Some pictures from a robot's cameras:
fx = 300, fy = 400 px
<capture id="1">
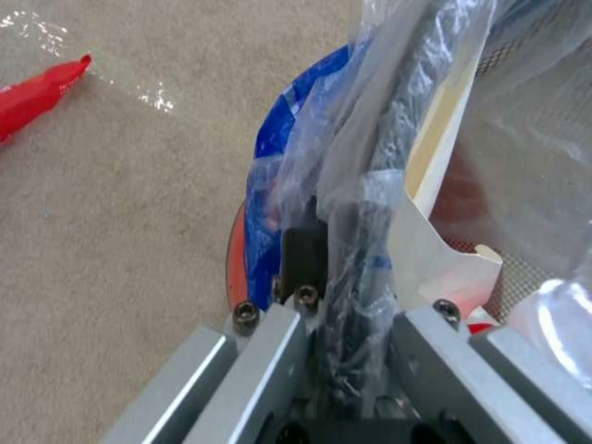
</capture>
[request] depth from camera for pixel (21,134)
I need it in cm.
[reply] Around 37.6 centimeters
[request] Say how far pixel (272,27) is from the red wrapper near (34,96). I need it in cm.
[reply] Around 40.7 centimeters
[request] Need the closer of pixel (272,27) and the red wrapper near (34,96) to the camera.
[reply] The red wrapper near (34,96)
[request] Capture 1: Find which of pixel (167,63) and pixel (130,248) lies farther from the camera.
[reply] Pixel (167,63)
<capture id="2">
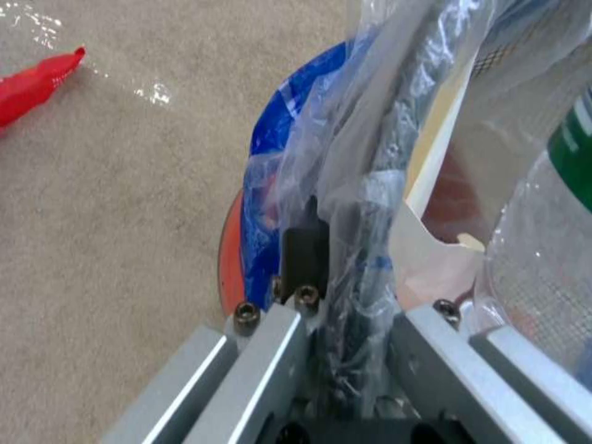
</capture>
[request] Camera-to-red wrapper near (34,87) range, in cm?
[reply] Around 37.1 centimeters
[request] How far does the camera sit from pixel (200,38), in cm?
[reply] Around 52.4 centimeters
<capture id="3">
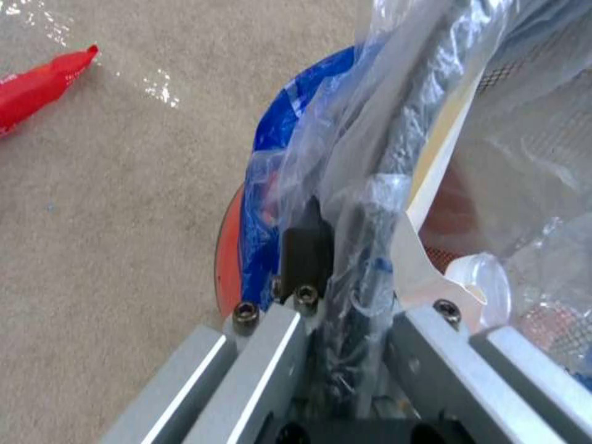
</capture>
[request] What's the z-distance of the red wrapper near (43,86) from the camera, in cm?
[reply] Around 36.9 centimeters
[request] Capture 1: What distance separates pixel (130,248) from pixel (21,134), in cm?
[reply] Around 16.7 centimeters
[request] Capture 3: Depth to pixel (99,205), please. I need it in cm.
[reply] Around 38.3 centimeters
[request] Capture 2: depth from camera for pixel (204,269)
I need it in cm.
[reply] Around 42.7 centimeters
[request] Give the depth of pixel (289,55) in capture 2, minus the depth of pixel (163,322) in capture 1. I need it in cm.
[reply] 22.0 centimeters
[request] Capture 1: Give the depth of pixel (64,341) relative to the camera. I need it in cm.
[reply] Around 34.3 centimeters
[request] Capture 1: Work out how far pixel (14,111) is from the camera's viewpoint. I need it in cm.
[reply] Around 35.9 centimeters
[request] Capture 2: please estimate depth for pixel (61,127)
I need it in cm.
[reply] Around 39.4 centimeters
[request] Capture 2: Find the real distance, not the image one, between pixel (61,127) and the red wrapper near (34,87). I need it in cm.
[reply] Around 4.2 centimeters
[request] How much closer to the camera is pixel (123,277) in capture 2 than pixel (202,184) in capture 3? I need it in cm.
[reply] 6.6 centimeters
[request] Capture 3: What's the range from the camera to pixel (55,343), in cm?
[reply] Around 33.2 centimeters
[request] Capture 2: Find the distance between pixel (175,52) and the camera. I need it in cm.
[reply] Around 49.5 centimeters
